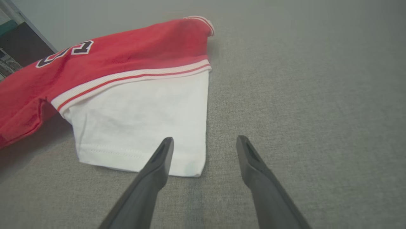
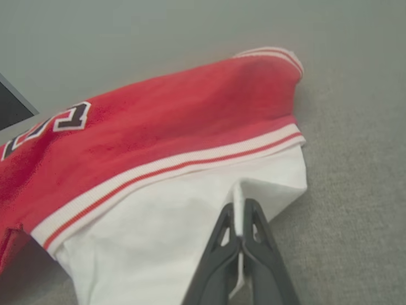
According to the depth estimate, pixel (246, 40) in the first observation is 0.199 metres from the camera.
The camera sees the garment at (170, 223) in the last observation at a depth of 0.127 metres.
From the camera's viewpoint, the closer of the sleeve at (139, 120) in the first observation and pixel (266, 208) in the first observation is pixel (266, 208) in the first observation.
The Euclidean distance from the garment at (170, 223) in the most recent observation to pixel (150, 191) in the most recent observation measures 0.019 metres.
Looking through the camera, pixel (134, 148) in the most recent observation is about 0.161 metres away.
